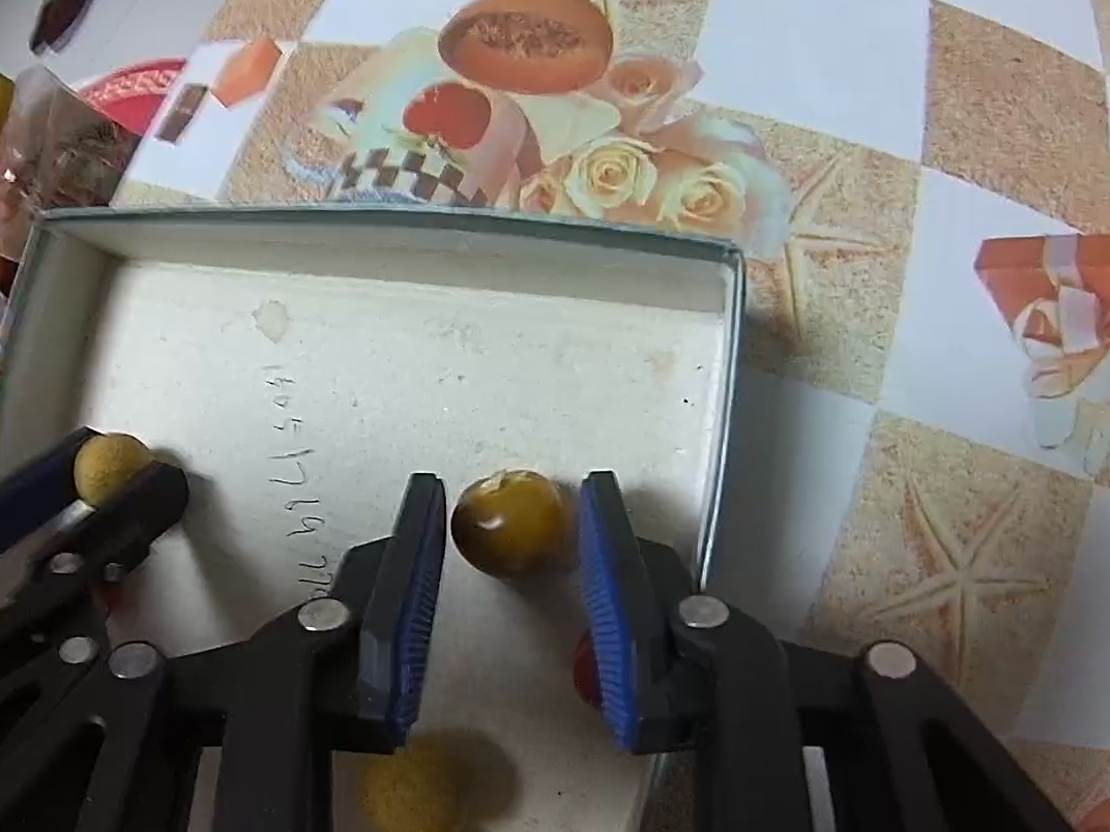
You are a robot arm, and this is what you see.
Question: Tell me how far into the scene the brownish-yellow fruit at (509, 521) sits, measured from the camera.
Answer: About 112 millimeters.

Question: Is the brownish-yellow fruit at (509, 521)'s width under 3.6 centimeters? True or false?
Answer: True

